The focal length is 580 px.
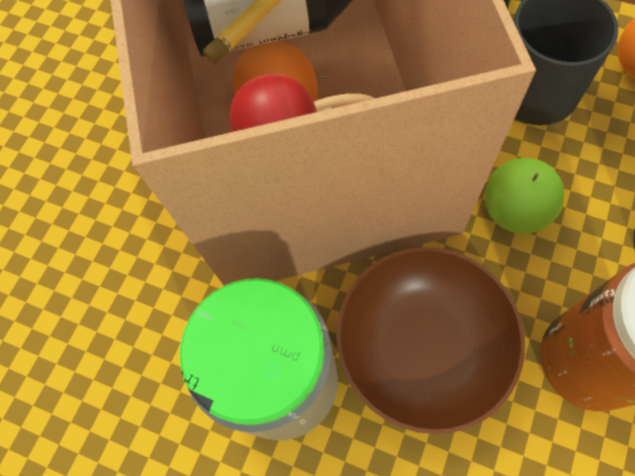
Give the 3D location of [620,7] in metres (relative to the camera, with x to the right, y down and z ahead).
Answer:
(0.297, -0.226, 0.560)

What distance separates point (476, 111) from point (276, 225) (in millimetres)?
146

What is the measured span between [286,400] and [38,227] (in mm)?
321

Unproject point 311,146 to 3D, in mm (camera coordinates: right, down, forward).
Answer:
(-3, -47, 299)

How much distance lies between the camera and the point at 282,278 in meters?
0.48

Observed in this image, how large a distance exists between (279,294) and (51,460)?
0.25 meters

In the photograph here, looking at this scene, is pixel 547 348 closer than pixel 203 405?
No

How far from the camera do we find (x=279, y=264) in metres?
0.45

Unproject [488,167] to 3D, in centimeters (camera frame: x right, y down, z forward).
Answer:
(11.1, -4.6, 37.5)

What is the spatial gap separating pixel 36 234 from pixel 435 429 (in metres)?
0.37

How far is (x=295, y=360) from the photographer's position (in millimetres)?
315

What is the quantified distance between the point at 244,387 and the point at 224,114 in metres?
0.30

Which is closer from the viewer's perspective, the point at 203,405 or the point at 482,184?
the point at 203,405

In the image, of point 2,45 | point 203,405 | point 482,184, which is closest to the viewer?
point 203,405

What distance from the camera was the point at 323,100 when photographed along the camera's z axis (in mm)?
408

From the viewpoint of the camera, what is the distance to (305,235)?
408mm

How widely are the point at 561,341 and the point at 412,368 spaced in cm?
11.1

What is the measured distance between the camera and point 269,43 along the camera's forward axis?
479 mm

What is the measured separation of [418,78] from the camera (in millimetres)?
481

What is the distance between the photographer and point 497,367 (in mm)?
430

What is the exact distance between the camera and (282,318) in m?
0.32

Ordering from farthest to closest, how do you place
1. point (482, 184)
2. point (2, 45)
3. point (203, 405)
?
point (2, 45) → point (482, 184) → point (203, 405)
